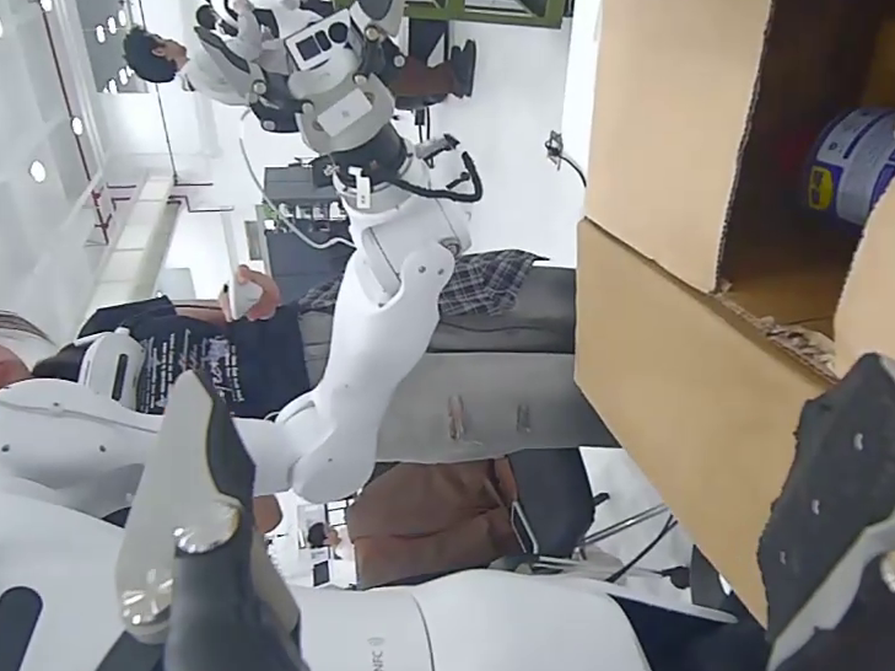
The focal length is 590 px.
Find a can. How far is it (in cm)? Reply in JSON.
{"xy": [852, 162], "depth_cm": 26.5}
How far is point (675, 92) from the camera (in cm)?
25.1
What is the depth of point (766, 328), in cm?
21.7
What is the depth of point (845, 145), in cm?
27.0
